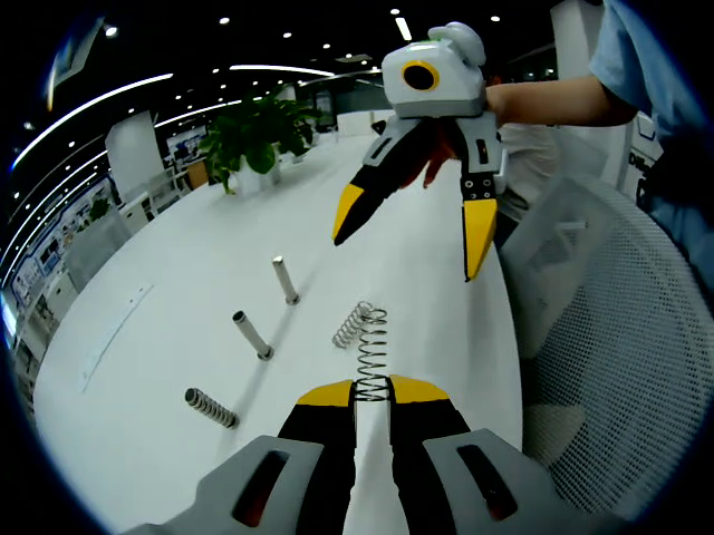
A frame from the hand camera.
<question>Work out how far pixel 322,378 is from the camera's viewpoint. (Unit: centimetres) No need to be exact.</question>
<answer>19 centimetres</answer>
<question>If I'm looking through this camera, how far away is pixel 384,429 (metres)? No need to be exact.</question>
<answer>0.15 metres</answer>
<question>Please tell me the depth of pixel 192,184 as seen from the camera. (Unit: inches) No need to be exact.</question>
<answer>119 inches</answer>
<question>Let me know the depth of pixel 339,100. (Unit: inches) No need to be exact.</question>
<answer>186 inches</answer>
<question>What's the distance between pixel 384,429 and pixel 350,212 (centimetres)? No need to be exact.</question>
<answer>17 centimetres</answer>
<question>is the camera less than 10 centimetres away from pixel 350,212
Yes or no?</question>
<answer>no</answer>
